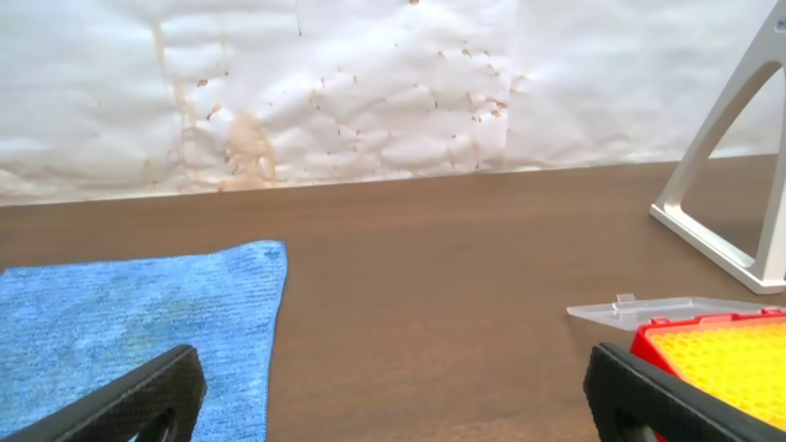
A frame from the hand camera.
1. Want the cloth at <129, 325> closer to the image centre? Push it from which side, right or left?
Left.
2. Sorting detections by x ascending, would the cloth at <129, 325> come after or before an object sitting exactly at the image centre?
Before.
